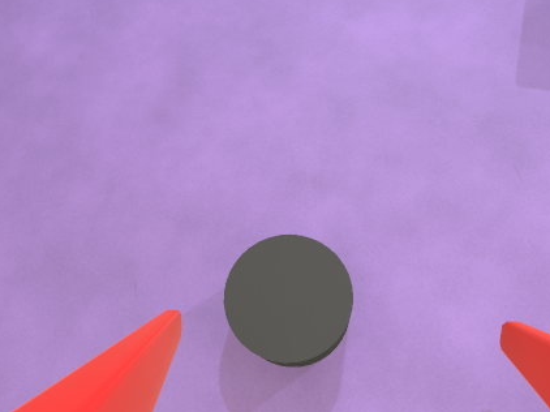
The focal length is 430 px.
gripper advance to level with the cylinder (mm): 12
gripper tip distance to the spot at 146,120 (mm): 141
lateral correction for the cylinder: left
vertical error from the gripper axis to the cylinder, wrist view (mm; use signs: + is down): -5
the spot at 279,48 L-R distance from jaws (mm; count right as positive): -19
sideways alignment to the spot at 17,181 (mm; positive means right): -147
